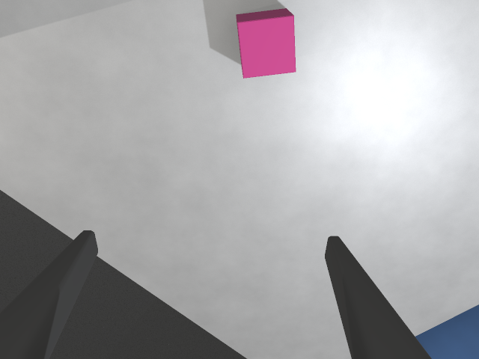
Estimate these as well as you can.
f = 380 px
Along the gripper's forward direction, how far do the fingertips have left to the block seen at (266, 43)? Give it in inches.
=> 7.7 in
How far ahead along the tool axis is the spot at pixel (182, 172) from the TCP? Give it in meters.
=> 0.237 m
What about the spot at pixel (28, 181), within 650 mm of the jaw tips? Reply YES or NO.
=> YES
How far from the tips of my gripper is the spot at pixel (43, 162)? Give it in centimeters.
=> 31.8 cm
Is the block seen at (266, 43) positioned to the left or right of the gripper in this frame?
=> right
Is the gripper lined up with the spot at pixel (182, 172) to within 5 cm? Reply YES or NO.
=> NO
